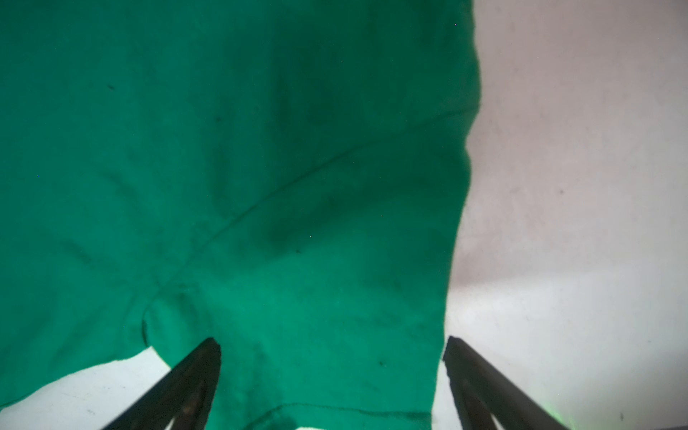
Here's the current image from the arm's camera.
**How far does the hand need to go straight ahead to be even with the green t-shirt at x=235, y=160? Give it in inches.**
1.7 inches

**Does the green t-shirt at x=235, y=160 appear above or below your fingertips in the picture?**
above

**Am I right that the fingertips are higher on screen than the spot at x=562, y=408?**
yes

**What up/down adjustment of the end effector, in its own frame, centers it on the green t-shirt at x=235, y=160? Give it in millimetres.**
60 millimetres up

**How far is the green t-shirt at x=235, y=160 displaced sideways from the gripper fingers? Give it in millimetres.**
40 millimetres left

